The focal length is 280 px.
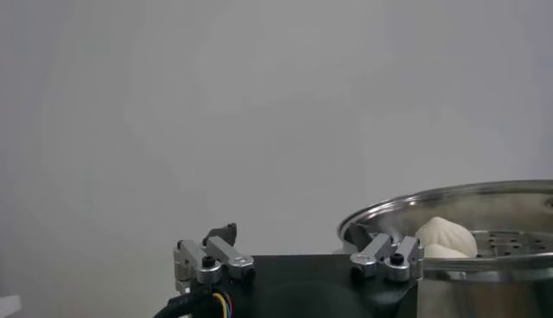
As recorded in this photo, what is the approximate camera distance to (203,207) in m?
0.627

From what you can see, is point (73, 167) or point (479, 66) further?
point (479, 66)

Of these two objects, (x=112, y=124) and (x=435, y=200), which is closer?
(x=435, y=200)

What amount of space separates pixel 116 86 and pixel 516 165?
93.5cm

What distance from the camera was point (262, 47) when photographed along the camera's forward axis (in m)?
0.631

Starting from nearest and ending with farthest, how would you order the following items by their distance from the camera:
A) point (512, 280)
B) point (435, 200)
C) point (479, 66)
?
point (512, 280), point (435, 200), point (479, 66)

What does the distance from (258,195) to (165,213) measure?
20.8 cm

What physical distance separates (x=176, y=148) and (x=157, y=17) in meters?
0.285

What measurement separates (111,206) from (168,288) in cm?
21.9

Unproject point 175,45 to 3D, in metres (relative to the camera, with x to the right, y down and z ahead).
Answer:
(-0.225, -0.253, 0.615)

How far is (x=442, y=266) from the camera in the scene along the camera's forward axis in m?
0.216

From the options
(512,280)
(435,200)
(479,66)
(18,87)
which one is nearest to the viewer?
(512,280)

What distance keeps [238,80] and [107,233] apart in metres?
0.438

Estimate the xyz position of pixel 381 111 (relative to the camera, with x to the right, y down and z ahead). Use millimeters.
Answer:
(236, -115, 654)

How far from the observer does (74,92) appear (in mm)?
600

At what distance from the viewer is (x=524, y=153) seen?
26.41 inches

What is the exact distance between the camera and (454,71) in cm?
66.2

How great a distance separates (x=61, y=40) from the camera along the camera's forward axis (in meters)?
0.594

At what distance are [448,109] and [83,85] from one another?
2.690 ft

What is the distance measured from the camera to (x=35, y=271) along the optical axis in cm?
60.0

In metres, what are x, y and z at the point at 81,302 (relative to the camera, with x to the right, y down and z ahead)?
(-0.429, 0.304, 0.609)

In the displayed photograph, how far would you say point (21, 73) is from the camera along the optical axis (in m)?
0.590

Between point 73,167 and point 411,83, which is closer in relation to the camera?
point 73,167
